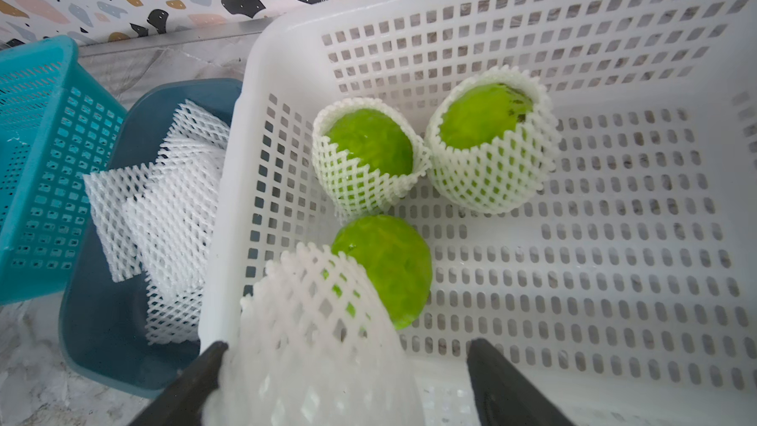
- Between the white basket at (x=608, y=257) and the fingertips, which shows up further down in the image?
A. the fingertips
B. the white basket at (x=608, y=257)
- A
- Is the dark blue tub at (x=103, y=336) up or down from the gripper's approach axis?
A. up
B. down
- B
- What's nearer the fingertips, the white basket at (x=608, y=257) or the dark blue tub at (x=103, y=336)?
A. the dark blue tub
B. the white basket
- B
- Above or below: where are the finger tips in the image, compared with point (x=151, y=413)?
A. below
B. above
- B
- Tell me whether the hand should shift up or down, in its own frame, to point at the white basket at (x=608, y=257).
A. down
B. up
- A
